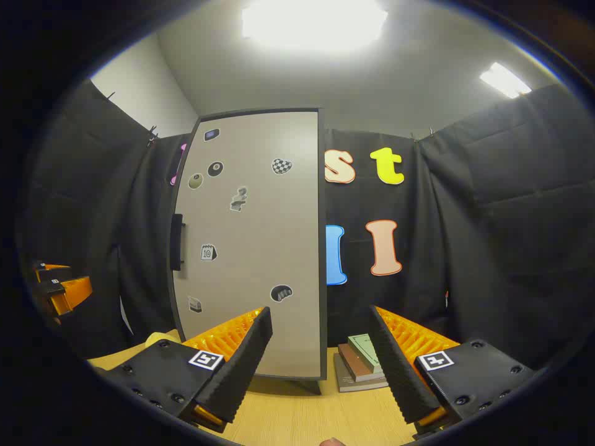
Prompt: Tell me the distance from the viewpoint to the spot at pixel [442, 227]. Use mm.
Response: 736

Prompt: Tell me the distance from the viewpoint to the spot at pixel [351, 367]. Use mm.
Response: 411

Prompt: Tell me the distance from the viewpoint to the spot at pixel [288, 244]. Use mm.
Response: 387

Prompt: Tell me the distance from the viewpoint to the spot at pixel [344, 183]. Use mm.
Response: 995

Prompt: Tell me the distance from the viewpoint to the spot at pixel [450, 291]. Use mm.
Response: 623

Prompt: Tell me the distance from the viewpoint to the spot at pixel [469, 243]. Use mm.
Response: 587

